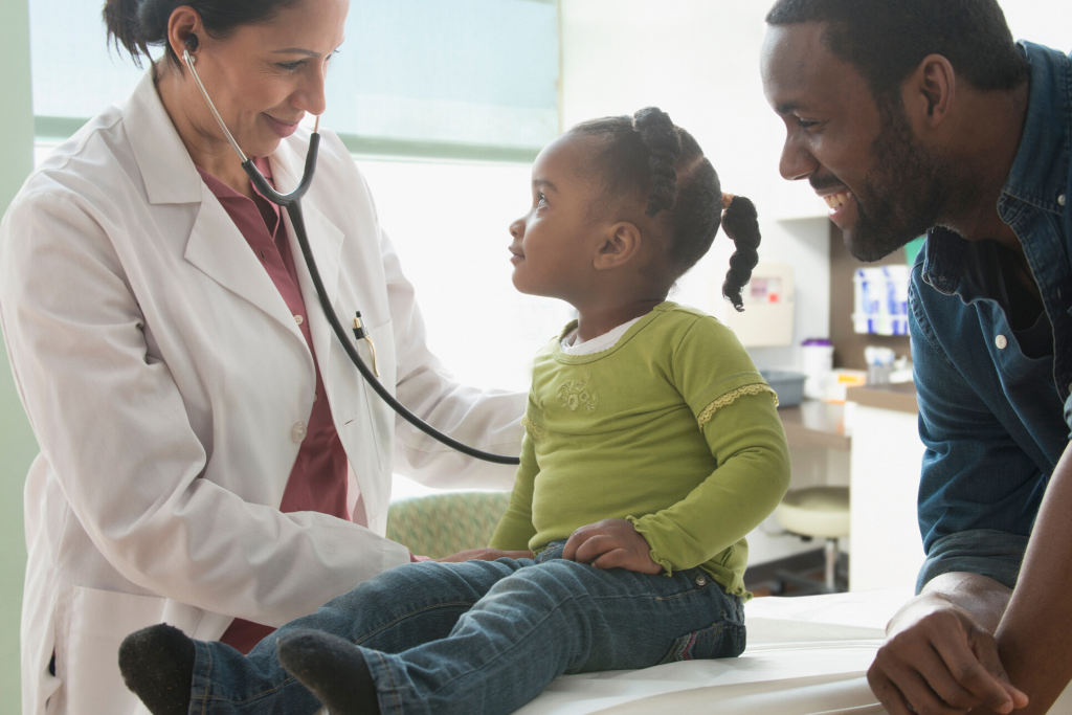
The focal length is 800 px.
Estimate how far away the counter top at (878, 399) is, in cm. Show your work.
Edge pixels: (847, 400), (916, 393)
True size ~ 22.7 cm
Apparent size = sqrt((916 - 847)**2 + (400 - 393)**2) = 69 px
Depth = focal length * true size / apparent size = 800 * 22.7 / 69 = 263.2 cm
